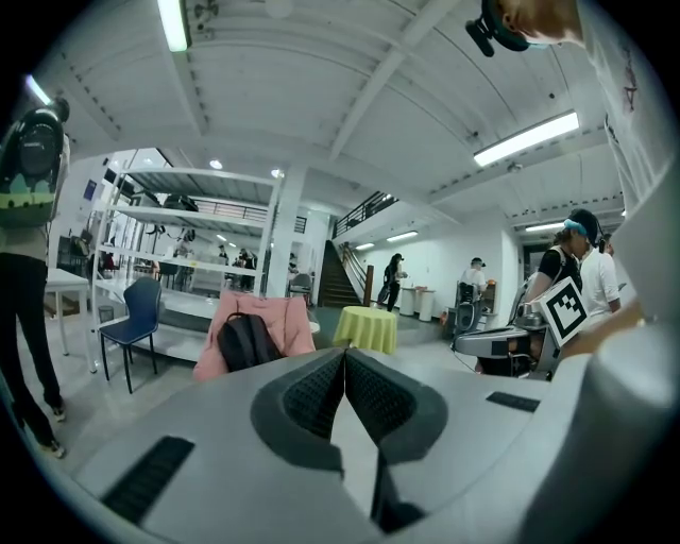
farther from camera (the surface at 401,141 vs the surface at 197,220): The surface at 401,141
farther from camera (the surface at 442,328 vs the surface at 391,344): The surface at 442,328
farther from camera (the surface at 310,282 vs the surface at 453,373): The surface at 310,282
